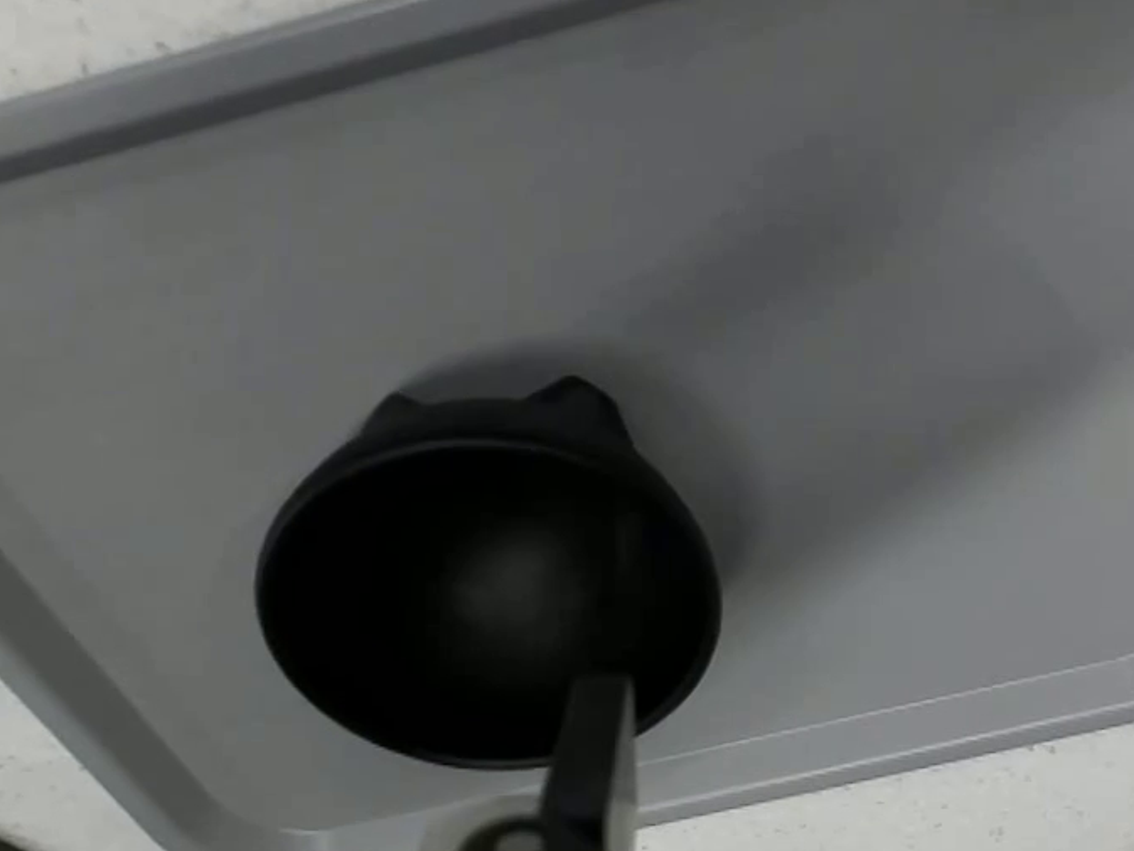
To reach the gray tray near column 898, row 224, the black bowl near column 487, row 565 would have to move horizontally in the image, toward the right.
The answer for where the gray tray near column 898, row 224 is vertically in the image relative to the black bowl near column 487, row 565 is up.
